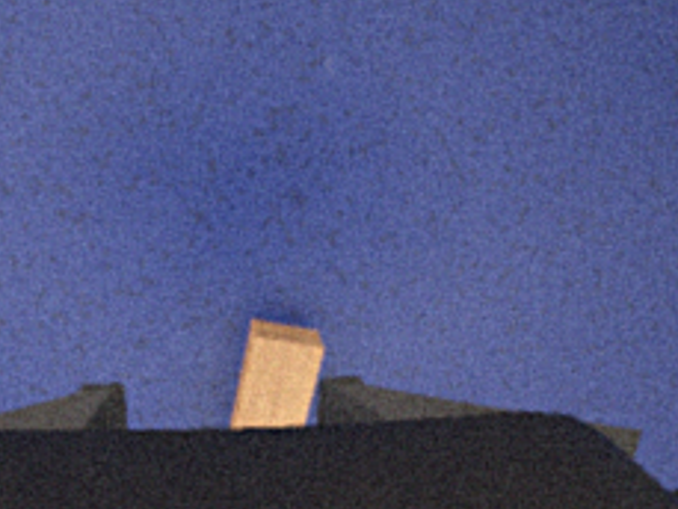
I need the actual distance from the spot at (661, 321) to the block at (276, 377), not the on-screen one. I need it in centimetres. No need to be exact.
Looks like 14 centimetres.
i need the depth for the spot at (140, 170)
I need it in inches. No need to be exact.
I'd estimate 6 inches.
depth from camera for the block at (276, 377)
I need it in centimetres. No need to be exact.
Maybe 17 centimetres.
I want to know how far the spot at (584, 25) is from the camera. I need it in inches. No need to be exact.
Around 7 inches.
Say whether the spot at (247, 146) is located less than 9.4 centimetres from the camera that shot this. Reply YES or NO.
NO.
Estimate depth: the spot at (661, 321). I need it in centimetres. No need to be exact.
Estimated at 20 centimetres.
